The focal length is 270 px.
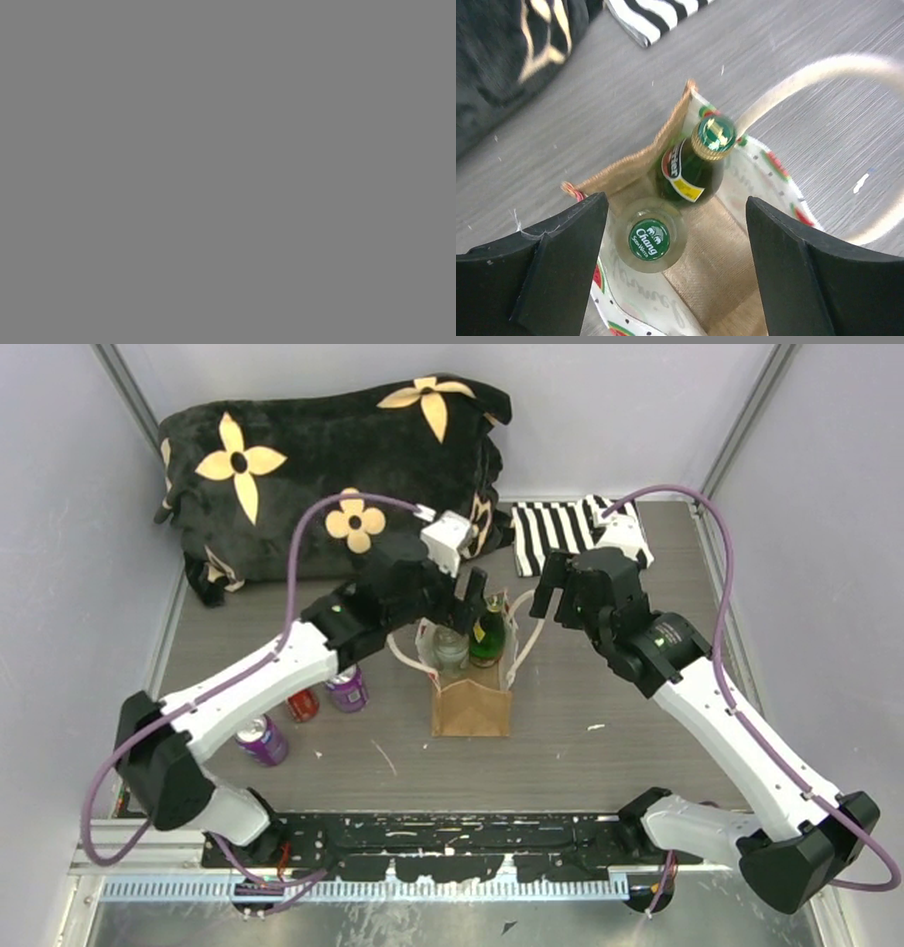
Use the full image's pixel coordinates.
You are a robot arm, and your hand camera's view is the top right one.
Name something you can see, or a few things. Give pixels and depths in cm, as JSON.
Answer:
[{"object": "green Chang cap", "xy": [649, 240], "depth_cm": 17.2}, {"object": "gold-rimmed cap", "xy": [716, 135], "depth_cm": 17.0}]

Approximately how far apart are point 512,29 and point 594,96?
12.9 cm

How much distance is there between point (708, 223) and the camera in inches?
13.42

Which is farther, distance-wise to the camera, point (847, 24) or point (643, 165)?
point (847, 24)

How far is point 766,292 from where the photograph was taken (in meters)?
0.116

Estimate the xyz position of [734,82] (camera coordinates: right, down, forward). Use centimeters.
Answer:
(7.8, -12.3, 38.9)

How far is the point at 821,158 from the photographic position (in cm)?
37.5

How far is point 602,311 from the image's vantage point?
7.46 inches

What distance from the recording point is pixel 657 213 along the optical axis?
210 mm

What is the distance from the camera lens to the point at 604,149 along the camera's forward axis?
0.355m

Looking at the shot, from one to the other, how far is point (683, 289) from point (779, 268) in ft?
0.828

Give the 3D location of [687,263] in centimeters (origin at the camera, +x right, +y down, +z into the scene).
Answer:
(0.9, 11.4, 33.2)

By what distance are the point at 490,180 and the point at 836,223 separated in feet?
1.463

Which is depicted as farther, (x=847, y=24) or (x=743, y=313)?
(x=847, y=24)

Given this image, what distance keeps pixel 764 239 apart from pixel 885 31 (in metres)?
0.488

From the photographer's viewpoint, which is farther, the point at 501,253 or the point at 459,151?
the point at 459,151

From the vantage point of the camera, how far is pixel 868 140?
0.385m

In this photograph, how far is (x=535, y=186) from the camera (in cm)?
34.0
